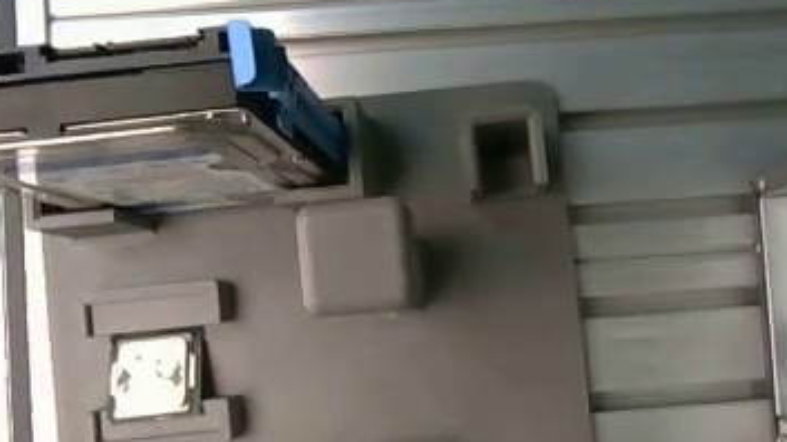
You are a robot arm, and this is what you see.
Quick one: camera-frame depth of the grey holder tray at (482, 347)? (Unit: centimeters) Approximately 36.4 cm.
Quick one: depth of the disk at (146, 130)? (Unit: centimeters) Approximately 22.5 cm.
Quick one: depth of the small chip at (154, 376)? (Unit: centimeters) Approximately 35.0 cm.
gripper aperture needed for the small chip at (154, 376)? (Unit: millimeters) Probably around 35 mm.
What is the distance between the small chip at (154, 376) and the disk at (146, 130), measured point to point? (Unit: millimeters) Approximately 157 mm.
